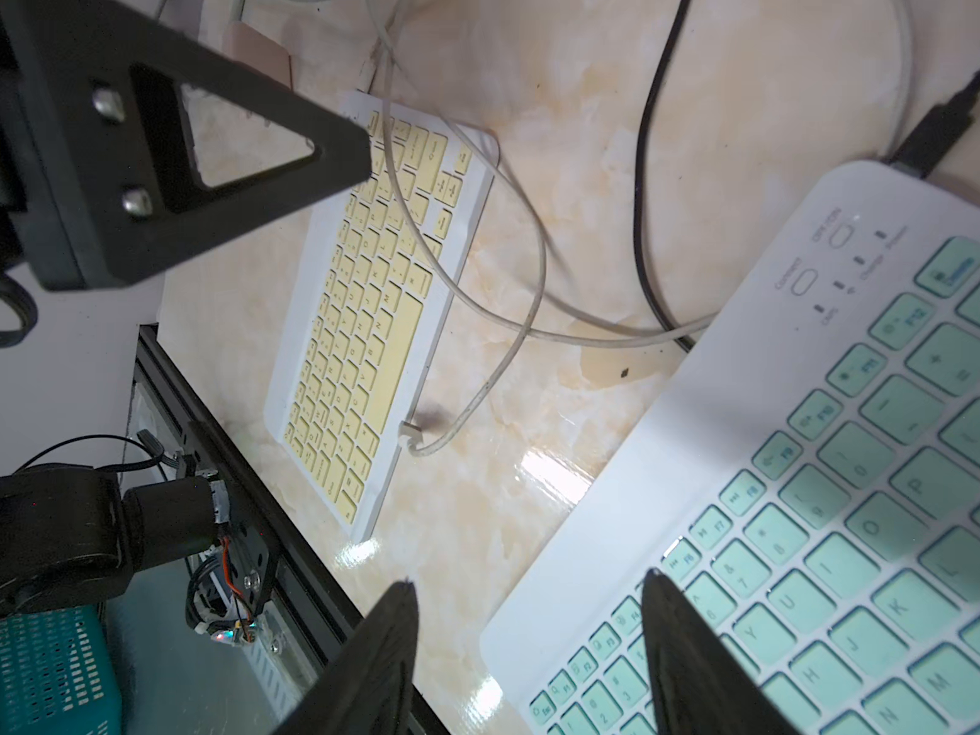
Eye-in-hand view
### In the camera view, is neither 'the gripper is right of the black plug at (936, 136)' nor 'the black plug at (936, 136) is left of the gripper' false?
no

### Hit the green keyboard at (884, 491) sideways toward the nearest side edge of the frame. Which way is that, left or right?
right

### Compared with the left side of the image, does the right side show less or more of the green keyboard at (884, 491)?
more

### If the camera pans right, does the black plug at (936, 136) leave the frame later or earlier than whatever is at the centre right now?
later

